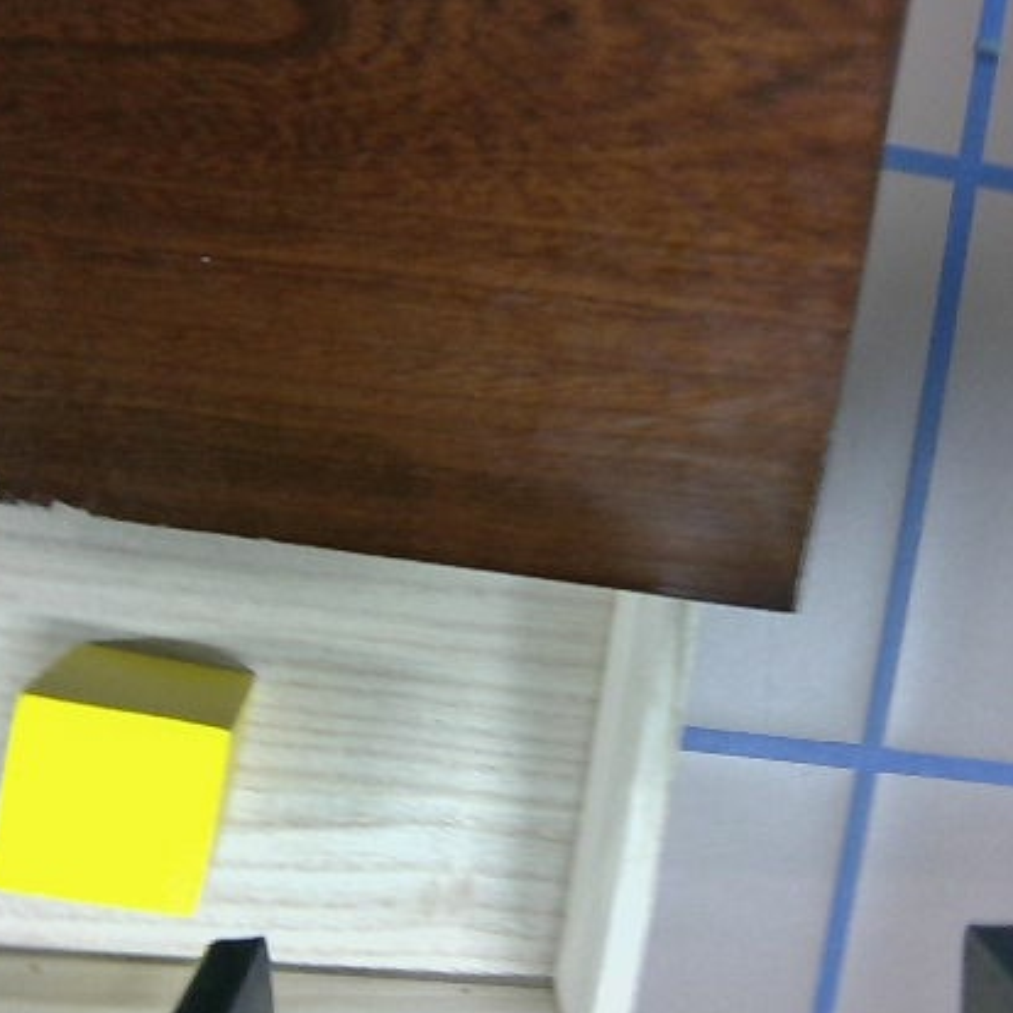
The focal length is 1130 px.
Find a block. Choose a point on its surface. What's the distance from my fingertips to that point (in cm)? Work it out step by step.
Where the fingertips would meet: pixel (608, 955), depth ≈ 16.0 cm
Block: pixel (126, 730), depth ≈ 27.2 cm
Ahead = object depth − fingertip depth = 27.2 − 16.0 = 11.2 cm
Right of the fingertips ≈ -10.8 cm
Down from the fingertips ≈ -1.3 cm
Total distance = √(ahead² + right² + down²) = √(11.2² + (-10.8)² + (-1.3)²) = 15.6 cm
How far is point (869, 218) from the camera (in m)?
0.229
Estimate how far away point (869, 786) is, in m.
0.469
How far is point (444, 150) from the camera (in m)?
0.217
